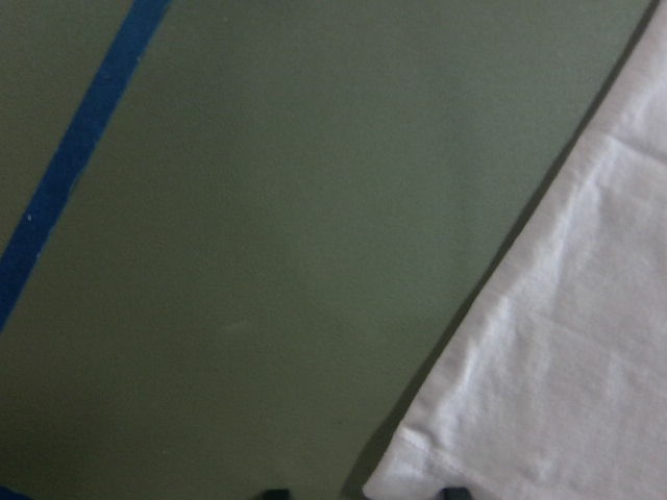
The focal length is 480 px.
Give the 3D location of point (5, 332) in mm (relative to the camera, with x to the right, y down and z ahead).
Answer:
(-100, 24, 148)

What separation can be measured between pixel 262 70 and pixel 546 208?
10.0 cm

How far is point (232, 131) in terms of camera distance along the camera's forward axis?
15.1cm

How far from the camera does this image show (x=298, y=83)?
0.152 m

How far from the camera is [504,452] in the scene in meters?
0.155

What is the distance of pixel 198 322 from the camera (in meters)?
0.150

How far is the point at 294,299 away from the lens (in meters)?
0.151

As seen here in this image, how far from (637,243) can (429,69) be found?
0.286 ft

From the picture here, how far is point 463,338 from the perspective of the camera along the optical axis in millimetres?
154

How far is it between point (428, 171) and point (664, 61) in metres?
0.086

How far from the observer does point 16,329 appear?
0.485 ft

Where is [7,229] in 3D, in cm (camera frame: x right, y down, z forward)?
(-10.0, -0.7, 14.8)

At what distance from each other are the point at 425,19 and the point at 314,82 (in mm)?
41

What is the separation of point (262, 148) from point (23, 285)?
8.4 centimetres

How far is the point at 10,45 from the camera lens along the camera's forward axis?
148mm

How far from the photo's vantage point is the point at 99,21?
0.150 meters

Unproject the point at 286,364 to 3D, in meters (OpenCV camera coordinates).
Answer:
(-0.015, 0.035, 0.151)

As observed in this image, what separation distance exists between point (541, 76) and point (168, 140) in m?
0.120
